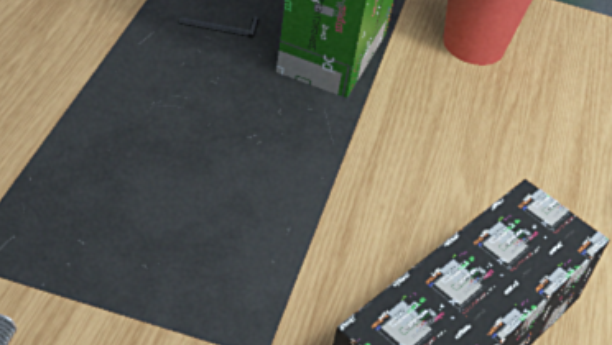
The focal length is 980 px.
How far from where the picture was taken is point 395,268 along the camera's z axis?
2.326 ft

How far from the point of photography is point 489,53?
2.860ft

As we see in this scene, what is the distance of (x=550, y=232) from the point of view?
2.154ft

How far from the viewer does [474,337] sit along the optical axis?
0.589 m

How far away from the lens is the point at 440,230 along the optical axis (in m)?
0.739

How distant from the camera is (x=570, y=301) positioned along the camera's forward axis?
0.686m

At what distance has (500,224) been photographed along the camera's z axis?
656 millimetres

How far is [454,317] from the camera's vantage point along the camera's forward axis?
23.54 inches
